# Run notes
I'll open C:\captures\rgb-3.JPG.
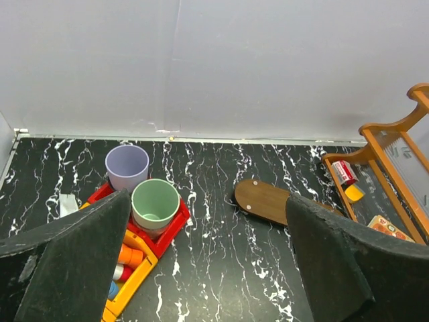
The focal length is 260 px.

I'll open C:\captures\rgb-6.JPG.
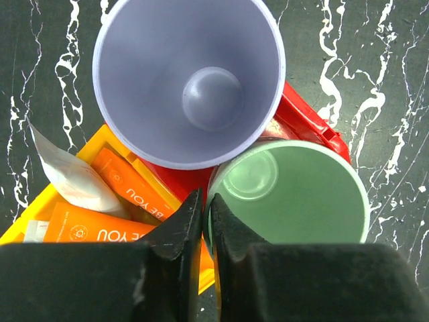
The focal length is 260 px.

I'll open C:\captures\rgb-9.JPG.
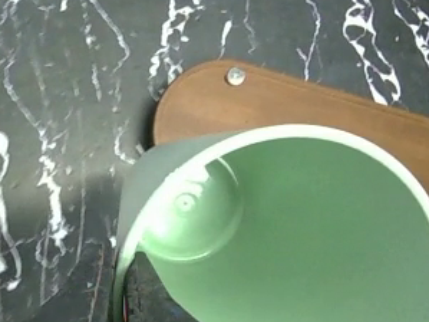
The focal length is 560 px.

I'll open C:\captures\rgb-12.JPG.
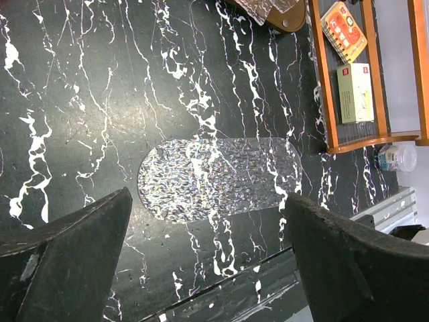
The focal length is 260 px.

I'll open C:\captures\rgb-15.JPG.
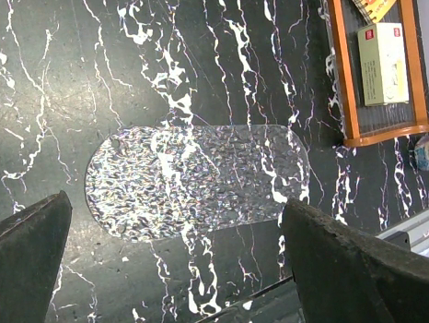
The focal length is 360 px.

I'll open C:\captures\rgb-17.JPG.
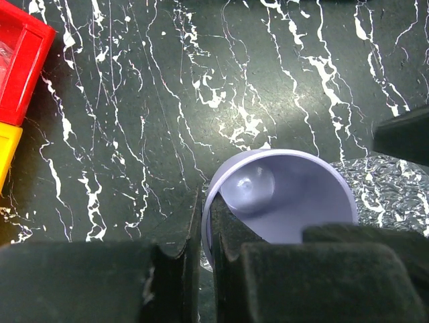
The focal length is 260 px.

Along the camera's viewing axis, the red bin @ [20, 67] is 28.8 centimetres out.
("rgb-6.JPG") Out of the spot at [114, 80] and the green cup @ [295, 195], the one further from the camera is the green cup @ [295, 195].
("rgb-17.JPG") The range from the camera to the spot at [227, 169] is 13.3 centimetres.
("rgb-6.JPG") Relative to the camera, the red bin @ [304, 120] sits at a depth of 18.8 centimetres.
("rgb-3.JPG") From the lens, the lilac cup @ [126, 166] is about 53.2 centimetres away.
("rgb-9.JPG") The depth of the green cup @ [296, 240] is 20.3 centimetres.
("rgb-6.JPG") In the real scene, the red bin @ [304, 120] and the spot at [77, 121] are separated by 24.1 centimetres, point to point.
